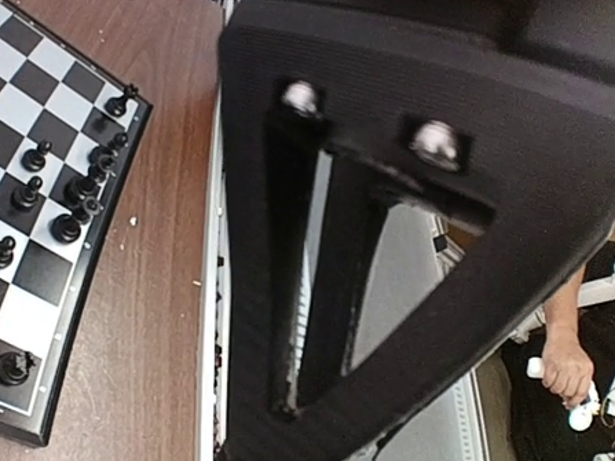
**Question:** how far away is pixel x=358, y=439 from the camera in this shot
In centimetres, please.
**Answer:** 6.2

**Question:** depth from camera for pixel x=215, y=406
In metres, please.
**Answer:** 0.318

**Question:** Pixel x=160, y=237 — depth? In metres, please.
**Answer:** 0.338

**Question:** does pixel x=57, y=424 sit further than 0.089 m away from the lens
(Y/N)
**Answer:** Y

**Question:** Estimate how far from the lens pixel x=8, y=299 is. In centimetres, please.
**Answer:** 20.9

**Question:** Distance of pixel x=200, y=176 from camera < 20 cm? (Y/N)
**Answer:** N

